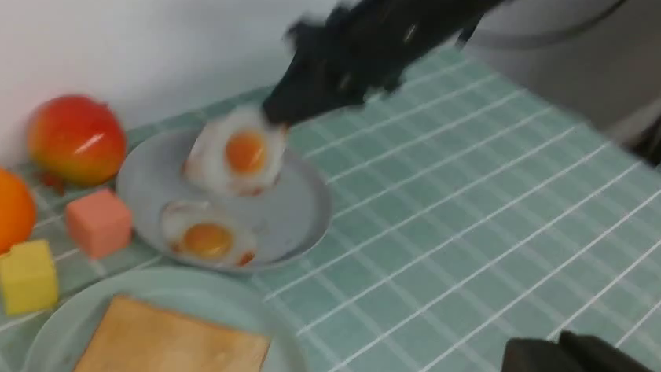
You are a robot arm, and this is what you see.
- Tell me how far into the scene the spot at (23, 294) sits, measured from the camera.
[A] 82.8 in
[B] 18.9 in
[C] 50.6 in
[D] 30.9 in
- B
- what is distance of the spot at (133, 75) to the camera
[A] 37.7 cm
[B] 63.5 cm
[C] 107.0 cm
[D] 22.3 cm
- B
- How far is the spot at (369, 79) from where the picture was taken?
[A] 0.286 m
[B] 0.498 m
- B
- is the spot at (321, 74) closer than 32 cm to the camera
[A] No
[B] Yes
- A
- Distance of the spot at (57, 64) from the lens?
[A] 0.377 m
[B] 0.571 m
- B
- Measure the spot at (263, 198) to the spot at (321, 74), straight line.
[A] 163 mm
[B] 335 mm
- A
